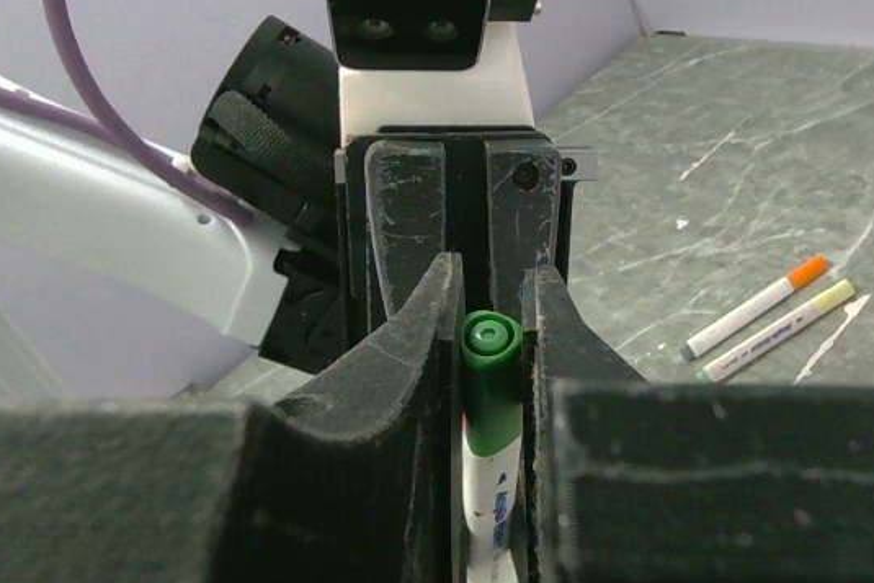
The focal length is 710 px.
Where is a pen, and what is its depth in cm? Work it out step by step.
Position in the image: (806, 273)
Edge pixels: (682, 355), (825, 260)
Span in the image = sqrt((825 - 682)**2 + (355 - 260)**2) = 172 px
Physical span ~ 12.4 cm
Depth = focal length * physical span / span in the image = 710 * 12.4 / 172 = 51.2 cm
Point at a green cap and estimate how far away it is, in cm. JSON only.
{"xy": [492, 335], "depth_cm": 11.9}
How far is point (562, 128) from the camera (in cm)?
86.5
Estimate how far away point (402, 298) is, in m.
0.193
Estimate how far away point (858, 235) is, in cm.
52.2
